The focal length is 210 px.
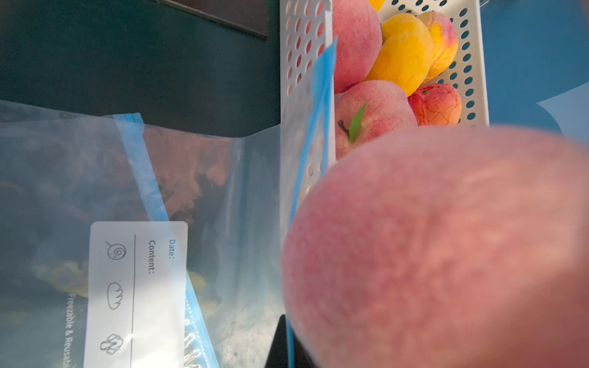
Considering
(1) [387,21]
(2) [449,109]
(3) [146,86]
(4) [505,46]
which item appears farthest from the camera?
(4) [505,46]

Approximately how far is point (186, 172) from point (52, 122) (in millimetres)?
72

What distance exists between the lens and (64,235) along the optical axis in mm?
117

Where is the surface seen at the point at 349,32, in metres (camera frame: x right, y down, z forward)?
(0.045, -0.120, 0.158)

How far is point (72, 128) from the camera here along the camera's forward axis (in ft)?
0.399

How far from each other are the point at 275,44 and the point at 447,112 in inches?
7.99

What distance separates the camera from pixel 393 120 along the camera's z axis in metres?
0.165

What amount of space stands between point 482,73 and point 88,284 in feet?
1.377

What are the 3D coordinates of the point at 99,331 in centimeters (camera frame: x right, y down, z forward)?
(-11.4, 7.3, 12.2)

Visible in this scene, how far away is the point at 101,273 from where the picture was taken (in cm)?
12.4

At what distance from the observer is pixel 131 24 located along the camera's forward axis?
14.0 centimetres

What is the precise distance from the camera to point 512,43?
408mm

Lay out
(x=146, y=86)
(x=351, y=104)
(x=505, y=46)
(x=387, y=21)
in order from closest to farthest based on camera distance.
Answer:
(x=146, y=86)
(x=351, y=104)
(x=387, y=21)
(x=505, y=46)

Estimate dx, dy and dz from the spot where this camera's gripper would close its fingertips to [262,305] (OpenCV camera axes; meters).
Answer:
(-0.023, 0.033, 0.078)

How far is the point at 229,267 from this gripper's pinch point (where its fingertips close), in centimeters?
8.2

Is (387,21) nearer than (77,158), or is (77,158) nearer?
(77,158)

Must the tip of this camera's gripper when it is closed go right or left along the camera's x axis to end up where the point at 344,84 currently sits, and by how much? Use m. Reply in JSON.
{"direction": "right", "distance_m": 0.046}

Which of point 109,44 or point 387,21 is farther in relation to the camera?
point 387,21

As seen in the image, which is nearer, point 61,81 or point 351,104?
point 61,81

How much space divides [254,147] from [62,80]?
11.9 cm

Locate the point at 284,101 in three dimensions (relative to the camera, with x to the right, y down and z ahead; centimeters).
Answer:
(-0.6, -8.0, 18.1)

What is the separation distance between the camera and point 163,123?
5.70 inches

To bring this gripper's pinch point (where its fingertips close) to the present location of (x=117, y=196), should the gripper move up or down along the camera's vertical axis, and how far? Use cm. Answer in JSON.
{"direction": "up", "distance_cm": 5.2}

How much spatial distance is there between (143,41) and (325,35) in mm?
124

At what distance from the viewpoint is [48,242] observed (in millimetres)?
114

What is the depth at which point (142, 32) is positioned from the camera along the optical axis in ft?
0.467
